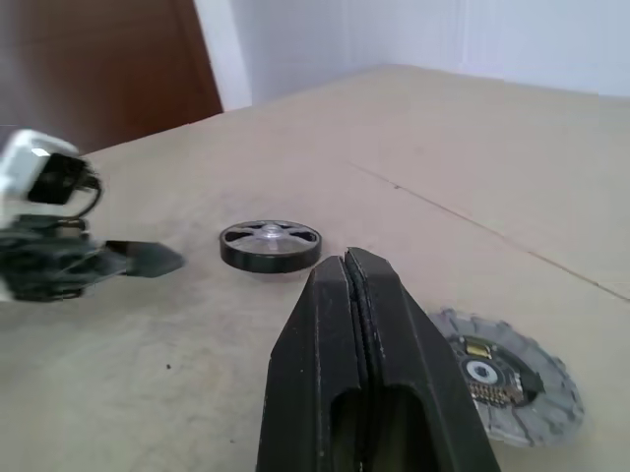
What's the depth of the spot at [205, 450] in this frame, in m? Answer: 0.208 m
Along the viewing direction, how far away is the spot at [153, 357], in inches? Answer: 10.5 in
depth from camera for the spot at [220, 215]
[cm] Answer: 41.9 cm
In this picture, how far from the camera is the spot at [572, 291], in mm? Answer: 260 mm
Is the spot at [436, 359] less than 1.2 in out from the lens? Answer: Nope
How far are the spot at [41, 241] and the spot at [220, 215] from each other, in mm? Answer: 185 mm
